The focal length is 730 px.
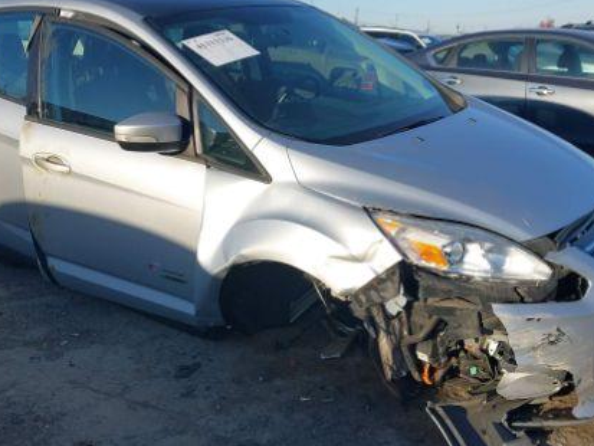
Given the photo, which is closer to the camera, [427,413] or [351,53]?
[427,413]

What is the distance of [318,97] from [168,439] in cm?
178

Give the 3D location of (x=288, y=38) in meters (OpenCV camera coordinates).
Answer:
(-0.05, -1.00, 4.00)

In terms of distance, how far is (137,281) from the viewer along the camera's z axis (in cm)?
366

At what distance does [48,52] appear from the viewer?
3947 millimetres

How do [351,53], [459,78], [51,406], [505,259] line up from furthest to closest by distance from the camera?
[459,78] > [351,53] > [51,406] > [505,259]

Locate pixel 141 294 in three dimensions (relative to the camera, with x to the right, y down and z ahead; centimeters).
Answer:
(-78, 36, 366)

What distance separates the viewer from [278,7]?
427 centimetres

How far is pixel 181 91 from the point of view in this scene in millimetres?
3418

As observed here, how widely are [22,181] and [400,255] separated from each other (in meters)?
2.32

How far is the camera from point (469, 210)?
2.82m

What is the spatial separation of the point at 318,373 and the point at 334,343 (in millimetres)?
164

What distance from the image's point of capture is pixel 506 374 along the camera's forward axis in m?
2.78

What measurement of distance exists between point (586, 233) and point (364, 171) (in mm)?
927

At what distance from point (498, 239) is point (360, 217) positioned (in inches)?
20.7

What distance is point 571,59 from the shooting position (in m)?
7.71

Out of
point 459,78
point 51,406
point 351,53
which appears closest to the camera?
point 51,406

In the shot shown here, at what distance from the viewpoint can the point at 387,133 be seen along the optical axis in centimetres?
342

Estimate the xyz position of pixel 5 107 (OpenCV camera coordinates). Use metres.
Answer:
(-1.66, -0.66, 4.13)

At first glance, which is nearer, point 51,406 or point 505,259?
point 505,259

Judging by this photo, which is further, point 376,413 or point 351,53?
point 351,53

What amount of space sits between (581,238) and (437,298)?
658mm

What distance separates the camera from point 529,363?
2.72 meters
